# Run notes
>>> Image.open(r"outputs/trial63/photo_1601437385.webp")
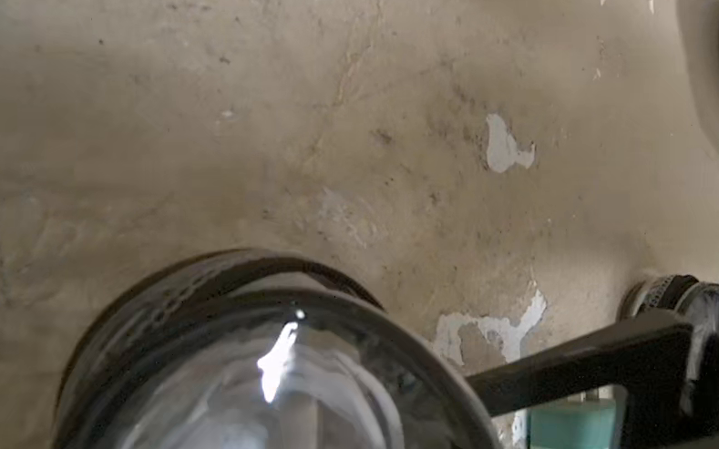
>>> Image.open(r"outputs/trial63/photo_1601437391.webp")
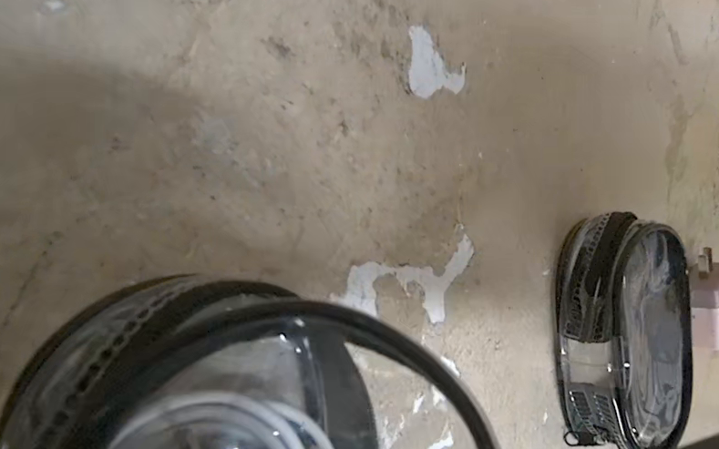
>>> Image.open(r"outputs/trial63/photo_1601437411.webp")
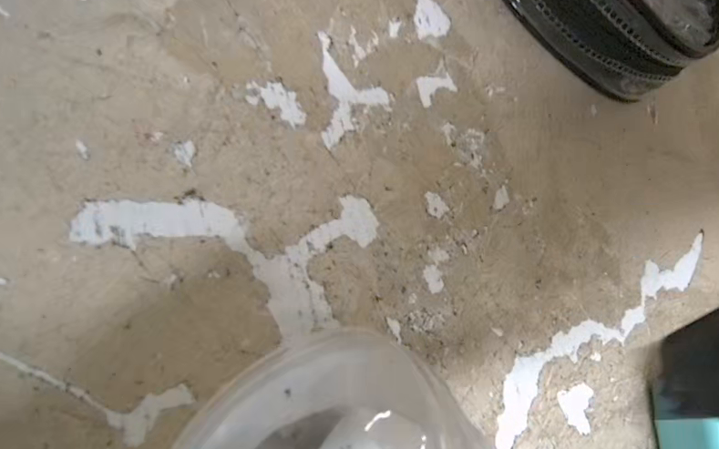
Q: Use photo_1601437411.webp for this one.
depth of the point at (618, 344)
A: 8.1 in
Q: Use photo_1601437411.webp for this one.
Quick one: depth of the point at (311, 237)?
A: 6.5 in
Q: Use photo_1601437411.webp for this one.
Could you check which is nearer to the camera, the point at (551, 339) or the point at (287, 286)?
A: the point at (287, 286)
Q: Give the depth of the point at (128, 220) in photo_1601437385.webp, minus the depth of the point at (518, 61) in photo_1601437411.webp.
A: -2.9 in
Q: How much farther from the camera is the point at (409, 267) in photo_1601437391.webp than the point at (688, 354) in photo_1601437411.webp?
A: 3.2 in
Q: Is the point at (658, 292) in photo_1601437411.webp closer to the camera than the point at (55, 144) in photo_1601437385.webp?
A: nope
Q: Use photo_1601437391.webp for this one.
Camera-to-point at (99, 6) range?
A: 5.4 in
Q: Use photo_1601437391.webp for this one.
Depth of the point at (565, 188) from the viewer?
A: 10.6 in
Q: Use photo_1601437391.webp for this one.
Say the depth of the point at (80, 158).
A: 5.2 in
